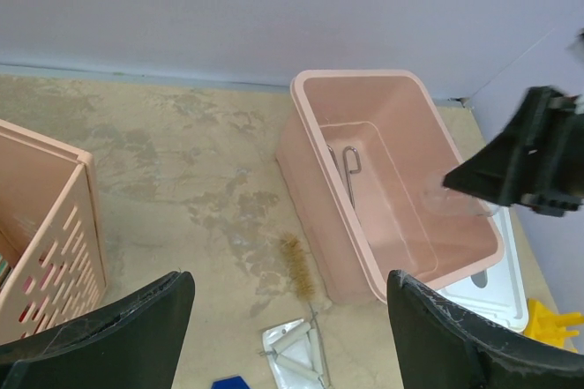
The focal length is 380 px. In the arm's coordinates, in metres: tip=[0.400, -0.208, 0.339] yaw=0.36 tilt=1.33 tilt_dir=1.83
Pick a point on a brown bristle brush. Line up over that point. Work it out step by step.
Brown bristle brush: at (293, 251)
Going straight down, the gripper lands at: (183, 362)
Offset right in the picture ≈ 0.123 m
Offset up in the picture ≈ 0.148 m
Picture right, in the arm's axes = (cos(yaw), sin(yaw)) = (cos(0.36), sin(0.36)) = (0.936, 0.352)
Picture up, in the arm's axes = (-sin(yaw), cos(yaw)) = (-0.352, 0.936)
Move = offset right × picture right + offset up × picture up = 0.123 × (0.936, 0.352) + 0.148 × (-0.352, 0.936) = (0.063, 0.182) m
New position = tip + move = (0.400, -0.208) + (0.063, 0.182) = (0.463, -0.026) m
Distance to move = √(0.063² + 0.182²) = 0.193 m
Lined up before the move (within 0.02 m)? 0.193 ≥ 0.02, so no
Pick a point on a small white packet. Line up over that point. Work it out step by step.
Small white packet: at (298, 388)
Going straight down, the gripper lands at: (183, 362)
Offset right in the picture ≈ 0.135 m
Offset up in the picture ≈ -0.022 m
Picture right, in the arm's axes = (cos(yaw), sin(yaw)) = (cos(0.36), sin(0.36)) = (0.936, 0.352)
Picture up, in the arm's axes = (-sin(yaw), cos(yaw)) = (-0.352, 0.936)
Move = offset right × picture right + offset up × picture up = 0.135 × (0.936, 0.352) + (-0.022) × (-0.352, 0.936) = (0.134, 0.027) m
New position = tip + move = (0.400, -0.208) + (0.134, 0.027) = (0.534, -0.181) m
Distance to move = √(0.134² + 0.027²) = 0.137 m
Lined up before the move (within 0.02 m)? 0.137 ≥ 0.02, so no
